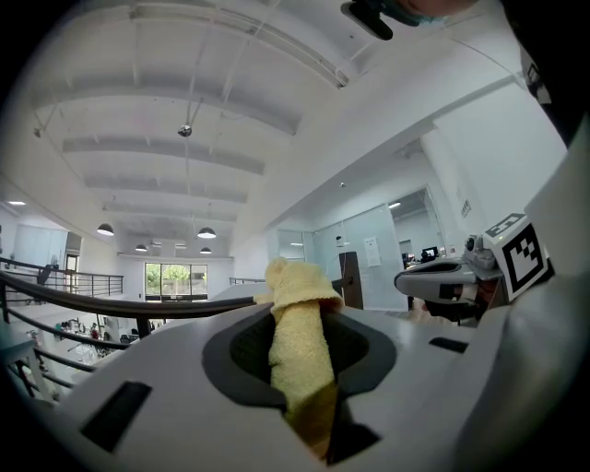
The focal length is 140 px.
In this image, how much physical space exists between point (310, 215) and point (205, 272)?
514.5 centimetres

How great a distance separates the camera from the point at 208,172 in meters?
3.176

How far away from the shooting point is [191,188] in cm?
354.3

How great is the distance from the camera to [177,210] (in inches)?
161.79

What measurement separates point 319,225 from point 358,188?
1657mm

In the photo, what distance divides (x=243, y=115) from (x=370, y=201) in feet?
10.516

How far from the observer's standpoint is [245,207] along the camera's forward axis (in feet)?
15.566

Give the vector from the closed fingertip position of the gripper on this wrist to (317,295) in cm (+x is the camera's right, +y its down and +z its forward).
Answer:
(0.5, -1.8, -3.3)

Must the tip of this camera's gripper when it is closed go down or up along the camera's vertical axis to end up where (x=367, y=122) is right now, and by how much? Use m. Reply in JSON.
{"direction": "up", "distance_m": 1.285}

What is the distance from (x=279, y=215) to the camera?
2603 mm

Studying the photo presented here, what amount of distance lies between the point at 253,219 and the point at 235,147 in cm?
195.3

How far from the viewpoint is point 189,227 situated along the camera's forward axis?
513.1 centimetres

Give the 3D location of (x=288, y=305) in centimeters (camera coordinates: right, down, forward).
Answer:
(-0.4, 4.2, 7.6)

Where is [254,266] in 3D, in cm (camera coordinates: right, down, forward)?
(-127.6, 102.0, 422.6)

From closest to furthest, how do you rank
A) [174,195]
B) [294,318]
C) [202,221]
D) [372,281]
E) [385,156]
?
[294,318]
[385,156]
[372,281]
[174,195]
[202,221]

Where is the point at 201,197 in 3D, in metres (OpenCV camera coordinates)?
(-2.980, -1.174, 3.847)

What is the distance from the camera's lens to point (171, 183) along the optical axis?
313.0cm

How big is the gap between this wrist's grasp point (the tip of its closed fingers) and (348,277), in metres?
1.436

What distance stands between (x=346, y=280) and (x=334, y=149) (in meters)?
1.560

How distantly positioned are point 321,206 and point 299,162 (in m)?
2.362

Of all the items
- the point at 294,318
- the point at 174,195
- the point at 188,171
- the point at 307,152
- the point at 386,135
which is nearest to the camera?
the point at 294,318

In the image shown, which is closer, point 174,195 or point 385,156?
point 385,156

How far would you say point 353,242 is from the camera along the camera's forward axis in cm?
350.2

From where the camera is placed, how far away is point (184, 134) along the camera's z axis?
51.30 inches

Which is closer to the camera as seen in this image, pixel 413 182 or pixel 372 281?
pixel 413 182

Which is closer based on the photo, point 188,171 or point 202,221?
point 188,171

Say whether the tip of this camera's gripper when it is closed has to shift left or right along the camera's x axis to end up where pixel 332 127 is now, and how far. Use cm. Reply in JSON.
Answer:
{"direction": "right", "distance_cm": 49.9}
